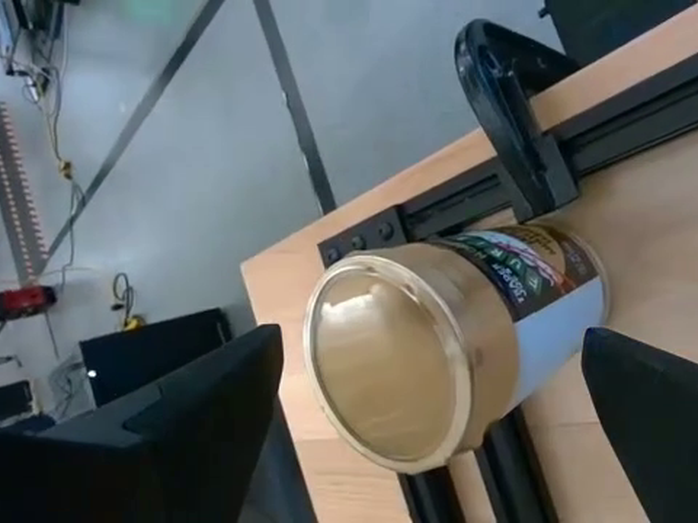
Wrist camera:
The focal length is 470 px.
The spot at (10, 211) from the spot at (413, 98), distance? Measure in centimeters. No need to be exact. 425
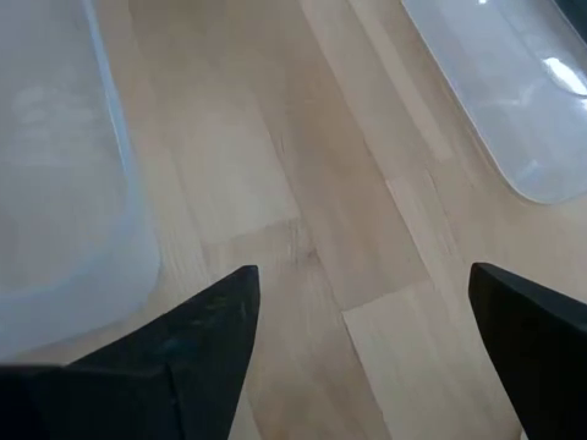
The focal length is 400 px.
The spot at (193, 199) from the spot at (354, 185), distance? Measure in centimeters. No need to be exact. 8
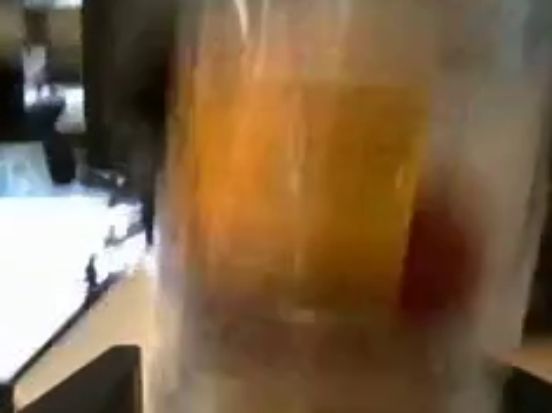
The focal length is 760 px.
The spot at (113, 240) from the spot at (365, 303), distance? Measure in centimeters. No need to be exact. 335
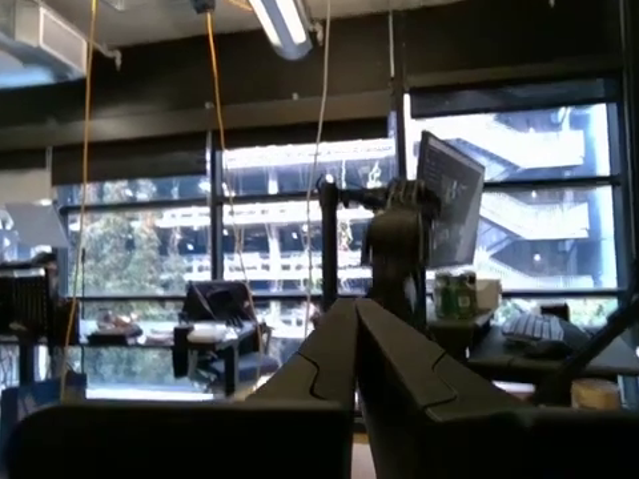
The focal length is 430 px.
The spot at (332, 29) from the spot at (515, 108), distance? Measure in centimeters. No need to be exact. 146
